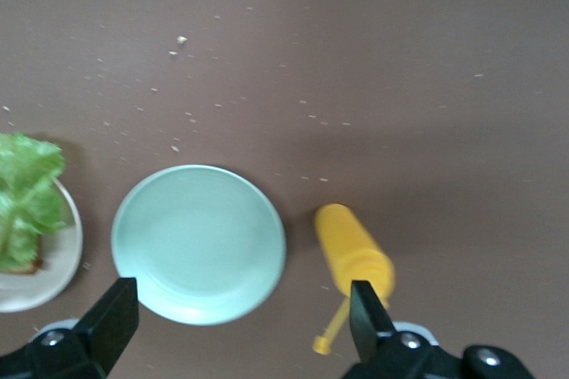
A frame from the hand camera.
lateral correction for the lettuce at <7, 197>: left
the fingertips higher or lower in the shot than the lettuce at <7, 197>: lower
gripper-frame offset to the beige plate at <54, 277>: left: 24.7 centimeters, down: 11.6 centimeters, forward: 25.7 centimeters
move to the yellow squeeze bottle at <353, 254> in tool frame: right: 8.2 centimeters, down: 4.1 centimeters, forward: 14.1 centimeters
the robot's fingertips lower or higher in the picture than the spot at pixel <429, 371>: higher
